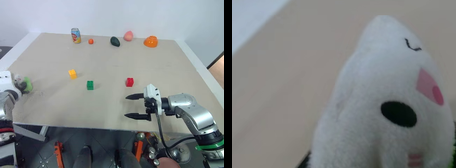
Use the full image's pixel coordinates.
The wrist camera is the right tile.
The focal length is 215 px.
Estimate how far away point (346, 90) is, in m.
0.067
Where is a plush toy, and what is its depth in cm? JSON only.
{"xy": [384, 137], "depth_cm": 5.8}
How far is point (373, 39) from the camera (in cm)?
8.3
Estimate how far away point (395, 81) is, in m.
0.064
